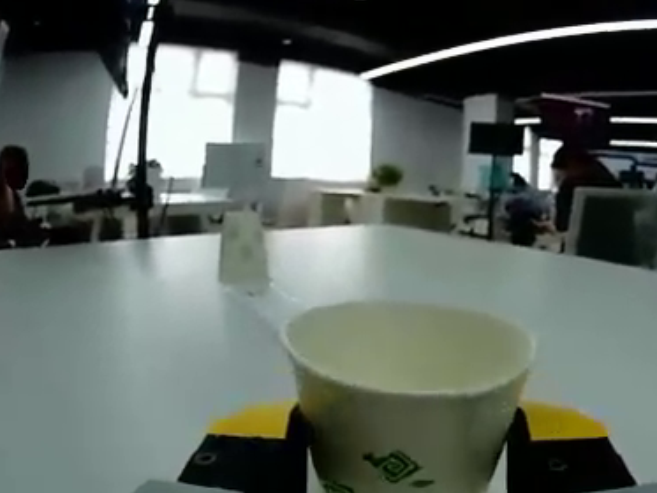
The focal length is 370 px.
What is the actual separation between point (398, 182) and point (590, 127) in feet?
8.628

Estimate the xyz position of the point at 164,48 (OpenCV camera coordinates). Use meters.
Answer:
(-2.350, -2.610, 4.210)

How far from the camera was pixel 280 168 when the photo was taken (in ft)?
17.743

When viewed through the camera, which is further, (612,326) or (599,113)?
(599,113)

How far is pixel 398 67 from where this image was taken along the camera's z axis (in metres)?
4.786

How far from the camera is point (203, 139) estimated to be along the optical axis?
475.4 cm

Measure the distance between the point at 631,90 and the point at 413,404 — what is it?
6.157 meters

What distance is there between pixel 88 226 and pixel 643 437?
243.9 centimetres

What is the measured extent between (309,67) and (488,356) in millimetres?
5966

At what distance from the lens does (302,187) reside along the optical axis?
5547 mm

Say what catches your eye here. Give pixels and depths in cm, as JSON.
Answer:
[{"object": "single paper cup", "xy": [406, 426], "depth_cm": 7.5}]

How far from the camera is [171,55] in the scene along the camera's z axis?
4281mm

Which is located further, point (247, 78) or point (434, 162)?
point (434, 162)

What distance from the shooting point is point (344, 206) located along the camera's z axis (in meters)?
4.933

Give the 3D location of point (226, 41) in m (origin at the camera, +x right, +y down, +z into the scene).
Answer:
(-1.520, -2.763, 4.451)

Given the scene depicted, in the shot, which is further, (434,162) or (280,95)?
(434,162)

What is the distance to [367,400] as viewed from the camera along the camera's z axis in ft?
0.253

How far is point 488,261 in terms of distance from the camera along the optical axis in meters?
0.612
